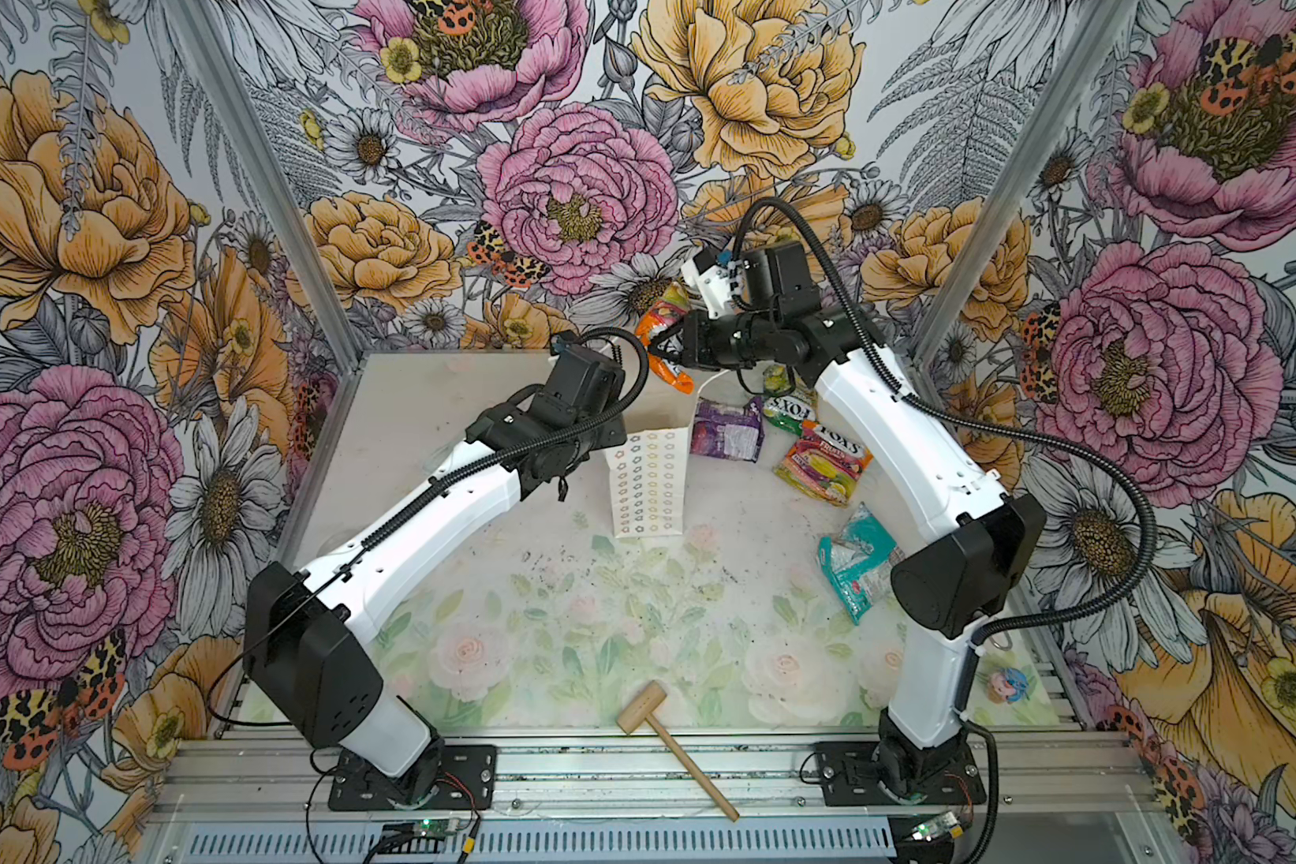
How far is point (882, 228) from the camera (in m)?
1.058
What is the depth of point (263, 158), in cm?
92.3
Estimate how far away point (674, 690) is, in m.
0.826
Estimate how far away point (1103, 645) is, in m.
0.828
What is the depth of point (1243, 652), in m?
0.645
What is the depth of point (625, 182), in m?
0.996
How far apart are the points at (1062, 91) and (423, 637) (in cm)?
120.6
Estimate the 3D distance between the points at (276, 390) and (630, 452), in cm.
63.4
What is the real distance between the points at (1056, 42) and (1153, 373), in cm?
48.0
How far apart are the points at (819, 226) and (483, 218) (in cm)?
58.1
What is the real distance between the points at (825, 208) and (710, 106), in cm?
27.5
